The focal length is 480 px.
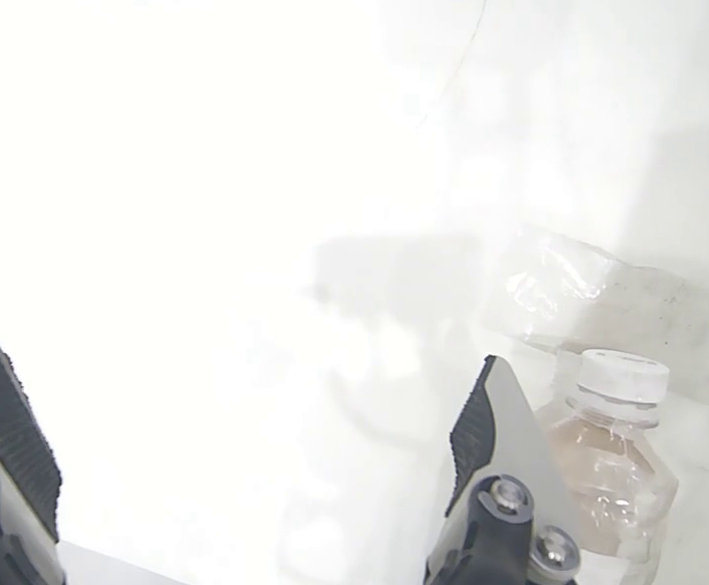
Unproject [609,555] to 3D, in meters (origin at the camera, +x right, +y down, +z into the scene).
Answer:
(0.092, 0.095, 0.182)

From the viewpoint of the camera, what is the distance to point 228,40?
0.686 feet

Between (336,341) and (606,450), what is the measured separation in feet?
0.377

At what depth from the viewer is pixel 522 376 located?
0.774 ft

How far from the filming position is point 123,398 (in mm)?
232

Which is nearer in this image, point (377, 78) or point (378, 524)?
point (377, 78)

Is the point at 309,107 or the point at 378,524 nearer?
the point at 309,107

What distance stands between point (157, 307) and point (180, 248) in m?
0.033

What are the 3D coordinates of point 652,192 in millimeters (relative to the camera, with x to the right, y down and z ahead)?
(121, -41, 225)

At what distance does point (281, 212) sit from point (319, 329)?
0.058 meters

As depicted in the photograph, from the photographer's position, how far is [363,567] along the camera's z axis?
0.827 feet

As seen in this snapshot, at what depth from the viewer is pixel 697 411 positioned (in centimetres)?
24.1

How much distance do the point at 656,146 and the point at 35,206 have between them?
0.281 m

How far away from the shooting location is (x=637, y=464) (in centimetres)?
19.3

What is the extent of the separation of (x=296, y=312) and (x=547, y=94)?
0.138m

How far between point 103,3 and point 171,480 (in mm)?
241

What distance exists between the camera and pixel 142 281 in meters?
0.223

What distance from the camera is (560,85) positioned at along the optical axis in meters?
0.218

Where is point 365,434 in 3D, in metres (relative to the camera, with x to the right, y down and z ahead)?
(0.006, 0.071, 0.239)

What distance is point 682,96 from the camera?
0.721 ft
